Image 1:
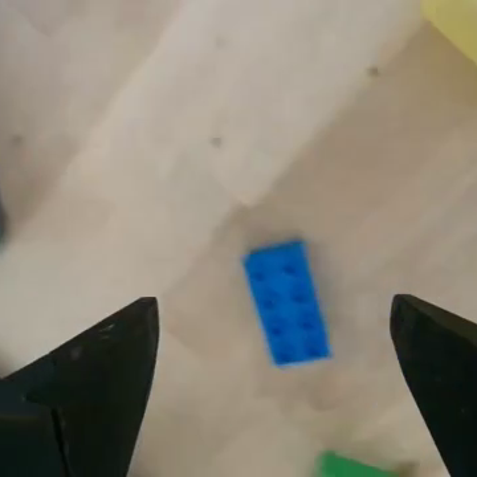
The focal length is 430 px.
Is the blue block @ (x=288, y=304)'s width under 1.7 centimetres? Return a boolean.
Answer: false
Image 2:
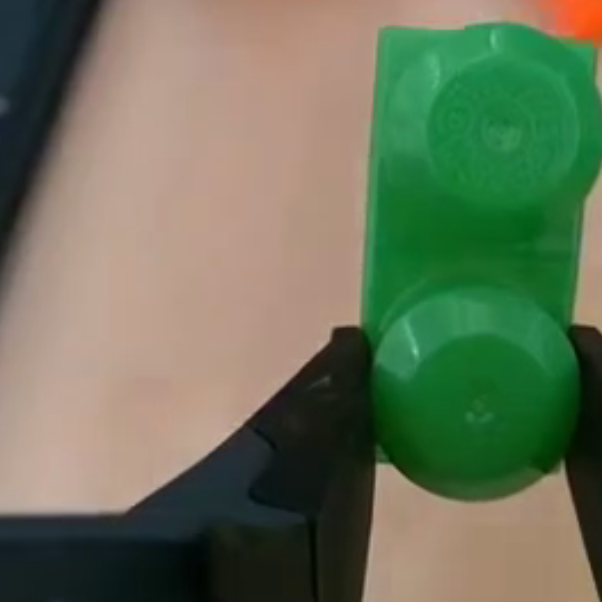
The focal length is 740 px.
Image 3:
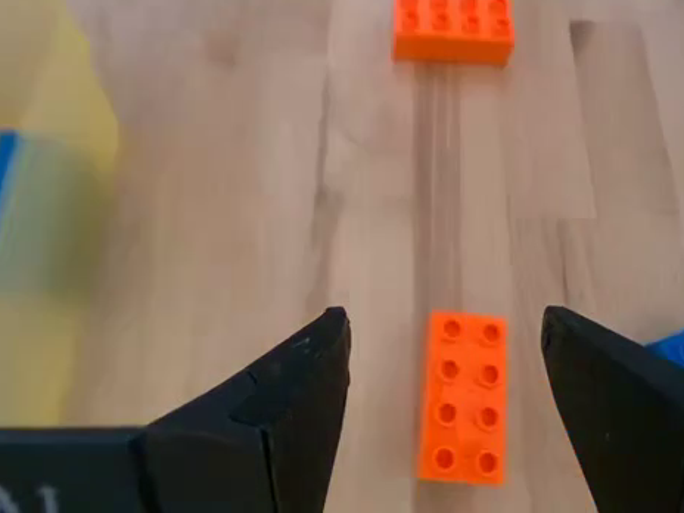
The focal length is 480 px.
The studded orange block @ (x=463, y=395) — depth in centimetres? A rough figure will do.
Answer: 18 centimetres
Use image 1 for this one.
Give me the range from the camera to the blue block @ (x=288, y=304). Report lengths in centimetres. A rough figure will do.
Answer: 22 centimetres
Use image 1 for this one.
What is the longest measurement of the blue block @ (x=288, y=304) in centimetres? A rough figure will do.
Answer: 7 centimetres
